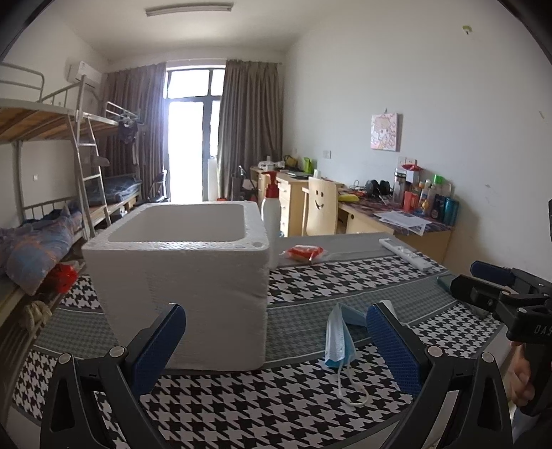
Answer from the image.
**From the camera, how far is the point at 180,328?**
Approximately 0.09 m.

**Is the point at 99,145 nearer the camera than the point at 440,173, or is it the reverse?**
The point at 440,173.

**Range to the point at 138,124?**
Approximately 2.65 m.

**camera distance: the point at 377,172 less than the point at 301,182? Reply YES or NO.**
YES.

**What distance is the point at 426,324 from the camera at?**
Approximately 0.28 m.

